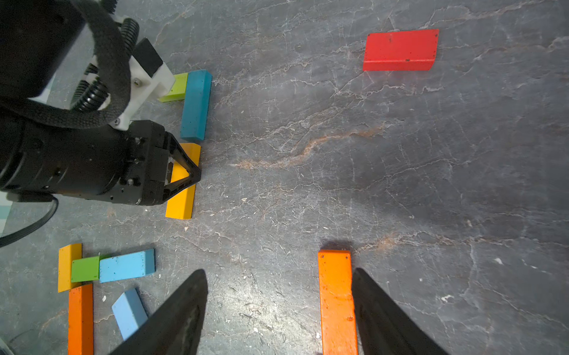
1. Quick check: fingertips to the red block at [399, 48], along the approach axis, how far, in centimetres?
Approx. 16 cm.
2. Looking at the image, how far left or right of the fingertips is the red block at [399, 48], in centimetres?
I'd say 11 cm to the right.
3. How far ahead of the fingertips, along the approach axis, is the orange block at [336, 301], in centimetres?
Looks like 5 cm.
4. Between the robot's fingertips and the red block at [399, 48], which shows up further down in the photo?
The robot's fingertips are further down in the photo.
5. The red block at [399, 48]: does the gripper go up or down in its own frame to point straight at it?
In gripper coordinates, pointing straight at the red block at [399, 48] requires the gripper to move up.
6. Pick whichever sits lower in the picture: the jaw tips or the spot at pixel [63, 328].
In the picture, the spot at pixel [63, 328] appears lower than the jaw tips.
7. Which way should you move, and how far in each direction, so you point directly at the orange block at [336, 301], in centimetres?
Needs 5 cm to the right and 9 cm down to point at the orange block at [336, 301].
